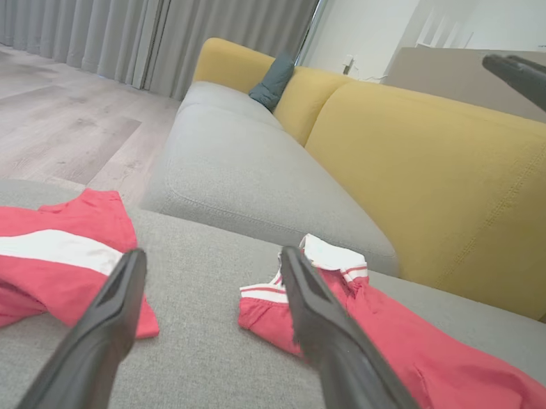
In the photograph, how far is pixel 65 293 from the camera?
0.707ft

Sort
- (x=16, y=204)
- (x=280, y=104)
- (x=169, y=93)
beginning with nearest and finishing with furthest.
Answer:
(x=16, y=204), (x=280, y=104), (x=169, y=93)

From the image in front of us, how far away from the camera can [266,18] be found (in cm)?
343.6

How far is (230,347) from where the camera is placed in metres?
0.271

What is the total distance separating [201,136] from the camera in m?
0.965

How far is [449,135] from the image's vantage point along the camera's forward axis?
858 millimetres

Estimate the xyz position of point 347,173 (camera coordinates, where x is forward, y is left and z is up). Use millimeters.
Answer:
(1224, -245, 103)

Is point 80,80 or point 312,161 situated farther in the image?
point 80,80

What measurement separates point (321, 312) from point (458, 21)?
215.4 cm

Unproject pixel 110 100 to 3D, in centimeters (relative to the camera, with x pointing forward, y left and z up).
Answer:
(248.4, 123.7, 80.7)

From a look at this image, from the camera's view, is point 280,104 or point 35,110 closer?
point 35,110

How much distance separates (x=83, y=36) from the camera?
3.141 metres

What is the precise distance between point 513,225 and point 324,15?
9.832 feet

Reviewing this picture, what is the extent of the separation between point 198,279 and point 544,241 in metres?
0.691

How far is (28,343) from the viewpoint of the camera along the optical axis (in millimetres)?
200

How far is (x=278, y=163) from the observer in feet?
3.152

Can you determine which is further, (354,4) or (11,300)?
(354,4)

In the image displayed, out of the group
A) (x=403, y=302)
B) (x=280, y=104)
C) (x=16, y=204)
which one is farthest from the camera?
(x=280, y=104)

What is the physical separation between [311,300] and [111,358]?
0.155 feet

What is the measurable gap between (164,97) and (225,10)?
1005mm

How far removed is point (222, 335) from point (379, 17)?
2307 millimetres

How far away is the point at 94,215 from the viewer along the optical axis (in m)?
0.307

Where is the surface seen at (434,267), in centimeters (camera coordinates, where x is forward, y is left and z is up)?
(76.7, -33.3, -13.4)
